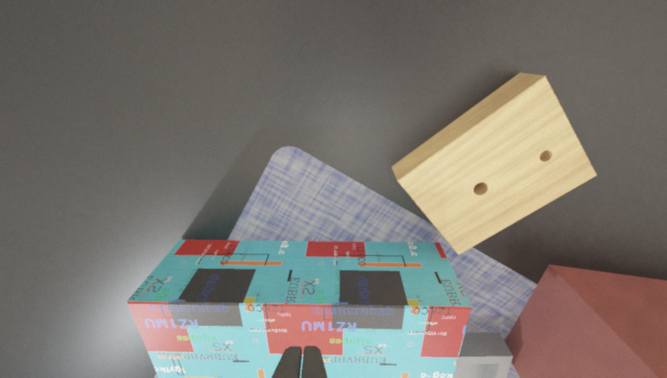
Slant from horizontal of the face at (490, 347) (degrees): 90°
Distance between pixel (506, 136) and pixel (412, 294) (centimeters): 8.5 cm
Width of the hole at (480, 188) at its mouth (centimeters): 0.7 cm
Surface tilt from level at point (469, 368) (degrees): 0°
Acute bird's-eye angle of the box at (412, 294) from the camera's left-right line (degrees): 0°
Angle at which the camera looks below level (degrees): 65°
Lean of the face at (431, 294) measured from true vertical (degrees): 0°
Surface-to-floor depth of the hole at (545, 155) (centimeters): 0.5 cm
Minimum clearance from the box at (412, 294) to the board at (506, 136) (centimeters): 0.6 cm
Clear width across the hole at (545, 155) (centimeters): 0.6 cm
